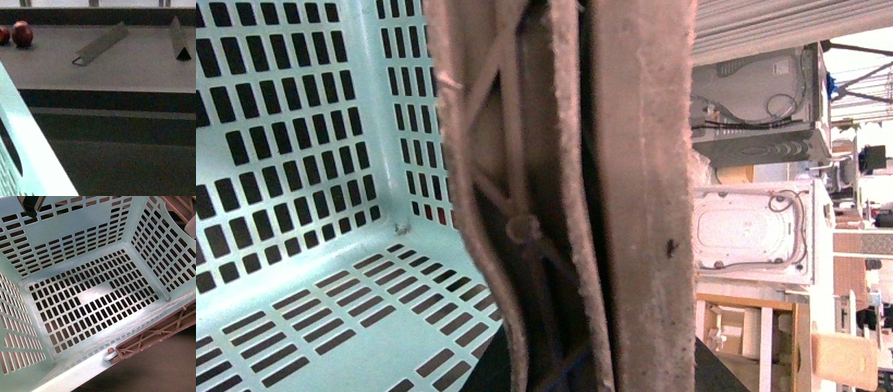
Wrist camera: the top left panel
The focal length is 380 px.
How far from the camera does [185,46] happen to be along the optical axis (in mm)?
1236

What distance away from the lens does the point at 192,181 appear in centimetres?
70.8

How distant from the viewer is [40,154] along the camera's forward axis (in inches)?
10.15

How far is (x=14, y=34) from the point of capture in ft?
4.492

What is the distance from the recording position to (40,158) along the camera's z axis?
256 millimetres

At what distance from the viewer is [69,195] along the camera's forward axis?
23.1cm

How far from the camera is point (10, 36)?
1474 mm

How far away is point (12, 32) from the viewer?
1.377 metres
